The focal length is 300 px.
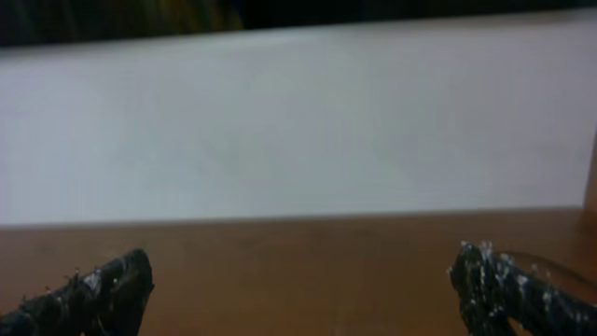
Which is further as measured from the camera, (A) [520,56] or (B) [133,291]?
(A) [520,56]

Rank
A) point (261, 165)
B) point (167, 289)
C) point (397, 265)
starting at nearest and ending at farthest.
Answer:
point (167, 289) → point (397, 265) → point (261, 165)

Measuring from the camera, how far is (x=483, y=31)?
555 millimetres

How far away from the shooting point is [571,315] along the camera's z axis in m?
0.060

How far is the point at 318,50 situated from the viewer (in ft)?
1.858

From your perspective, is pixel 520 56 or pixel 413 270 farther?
pixel 520 56

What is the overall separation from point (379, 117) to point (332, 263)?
0.294 metres

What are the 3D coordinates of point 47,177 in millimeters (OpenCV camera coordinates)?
(-531, 24, 639)

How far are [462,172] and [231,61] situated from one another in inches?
20.18

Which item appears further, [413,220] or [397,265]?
[413,220]

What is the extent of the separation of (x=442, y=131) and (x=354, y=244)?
286 millimetres

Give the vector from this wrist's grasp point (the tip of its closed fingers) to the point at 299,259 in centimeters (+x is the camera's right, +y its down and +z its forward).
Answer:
(0.7, 12.0, 41.4)

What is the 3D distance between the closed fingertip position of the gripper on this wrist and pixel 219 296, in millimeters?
382

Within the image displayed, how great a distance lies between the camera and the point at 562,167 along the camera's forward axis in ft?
2.016

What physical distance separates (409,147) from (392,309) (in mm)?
330

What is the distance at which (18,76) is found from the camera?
0.588m

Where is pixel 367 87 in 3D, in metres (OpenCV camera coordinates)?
(0.139, -0.153, 0.582)

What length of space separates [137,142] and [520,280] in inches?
26.13

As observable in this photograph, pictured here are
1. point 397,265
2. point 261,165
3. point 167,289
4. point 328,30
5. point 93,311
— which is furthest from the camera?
point 261,165

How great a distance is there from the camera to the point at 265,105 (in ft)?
1.940

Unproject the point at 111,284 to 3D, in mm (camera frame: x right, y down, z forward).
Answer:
(-46, 29, 75)

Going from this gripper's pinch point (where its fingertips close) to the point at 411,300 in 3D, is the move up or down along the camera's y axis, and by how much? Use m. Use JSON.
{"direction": "down", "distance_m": 0.145}

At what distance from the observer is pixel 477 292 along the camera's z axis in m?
0.083

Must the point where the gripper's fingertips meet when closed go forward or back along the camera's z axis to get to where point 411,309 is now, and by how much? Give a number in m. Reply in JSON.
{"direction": "forward", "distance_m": 0.294}

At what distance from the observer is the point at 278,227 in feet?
2.043

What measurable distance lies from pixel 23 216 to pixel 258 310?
2.028 feet

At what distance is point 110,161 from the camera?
625mm
